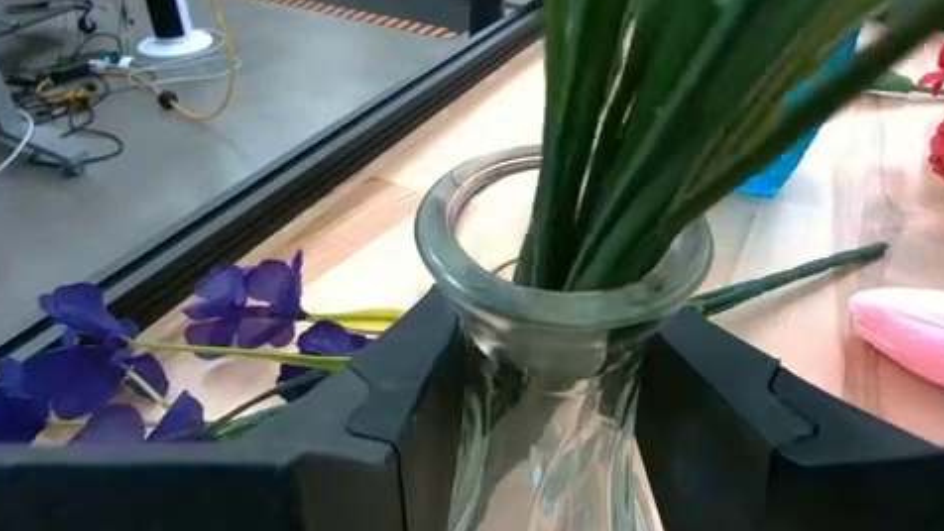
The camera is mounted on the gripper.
<question>If you reflected this image in a mirror held along its bottom edge, would the reflection show the pink tulip bud at <935, 331> to the left or right of the purple sprig at <163, 341>?</question>
<answer>right</answer>
<question>If the pink tulip bud at <935, 331> got shoved away from the purple sprig at <163, 341>, would it move to the right from the camera's view?</question>
<answer>yes</answer>
